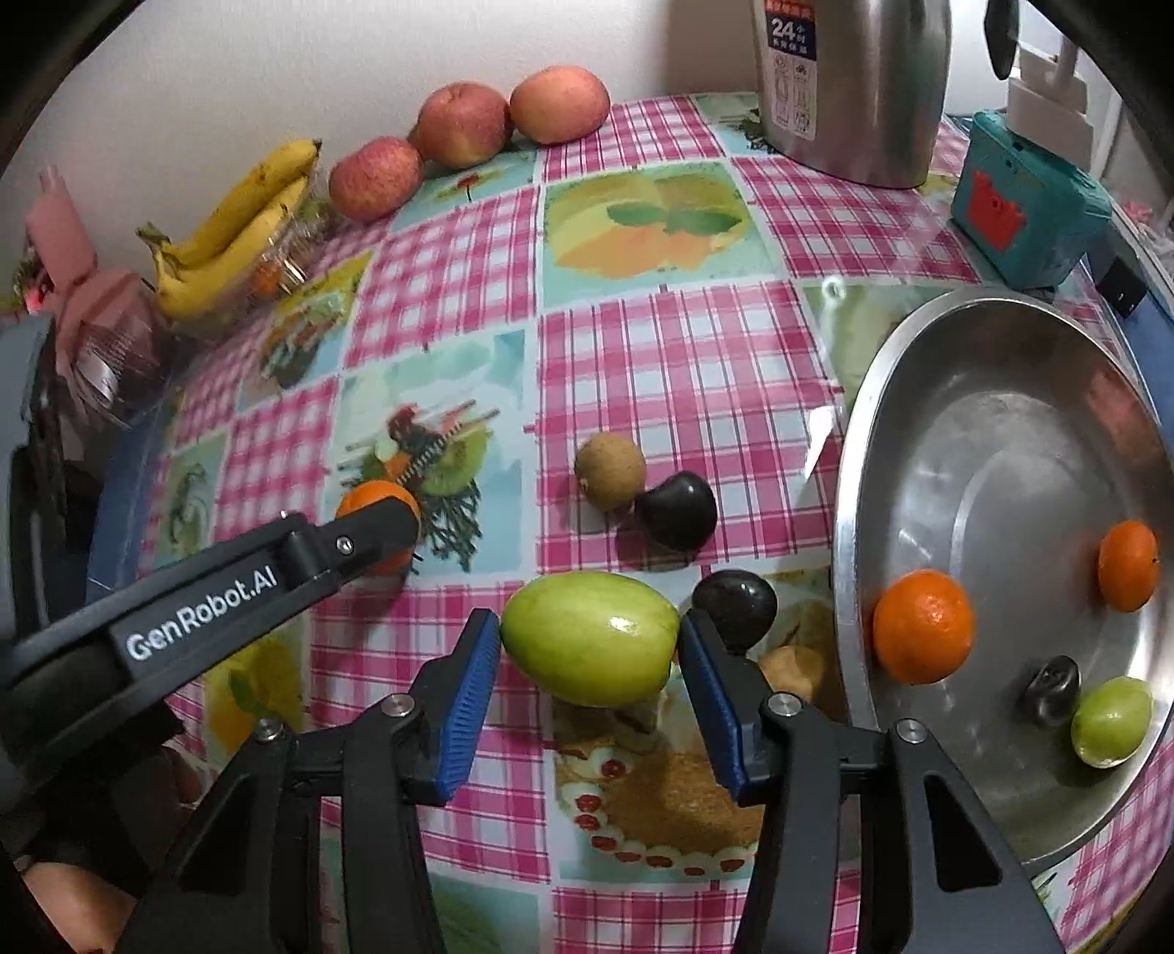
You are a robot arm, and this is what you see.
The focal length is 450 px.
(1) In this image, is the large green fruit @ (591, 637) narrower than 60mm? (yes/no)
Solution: yes
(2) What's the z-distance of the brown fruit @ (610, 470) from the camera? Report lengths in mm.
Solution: approx. 149mm
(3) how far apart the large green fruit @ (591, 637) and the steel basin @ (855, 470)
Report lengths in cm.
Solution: approx. 9.1cm
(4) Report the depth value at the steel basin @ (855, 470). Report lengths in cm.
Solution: approx. 11.7cm
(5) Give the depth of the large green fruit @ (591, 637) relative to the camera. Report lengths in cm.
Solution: approx. 11.2cm
